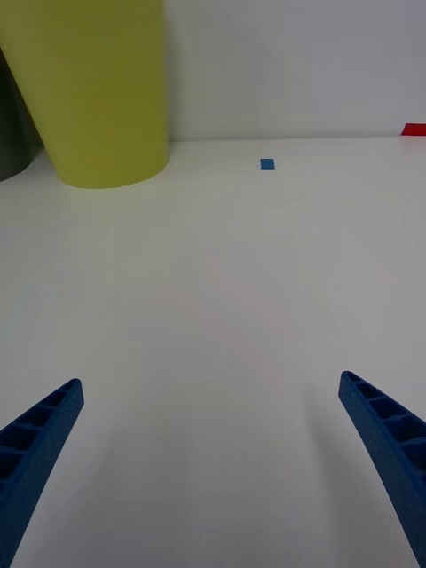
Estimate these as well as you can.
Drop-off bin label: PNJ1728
Operator: When you look at this photo, can you tell me which of the two, the light green bin at <98, 90> or the spot at <251, 551>, is positioned farther away from the camera that took it?
Robot: The light green bin at <98, 90>
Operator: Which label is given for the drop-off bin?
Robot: The drop-off bin label is PNJ1728.
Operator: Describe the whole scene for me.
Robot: Two blue gripper fingers reach in from the lower left and right over a plain white surface. A yellow-green container stands at the back left beside a dark object that's partly out of frame. A small blue square and a red piece at the right edge sit near the back, in front of a pale wall.
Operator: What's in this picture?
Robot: A mostly empty white surface with a yellow-green container and a dark object at the upper left, a small blue square and a bit of red near the back, and two blue gripper fingers in the foreground.
Operator: How far is the spot at <413, 390> from where the picture was taken?
Robot: Roughly 8.1 inches
Operator: Not the pixel distance, the real one: how far is the light green bin at <98, 90> from the spot at <355, 104>?
Robot: Roughly 15.3 inches
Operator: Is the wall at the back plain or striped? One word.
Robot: Plain
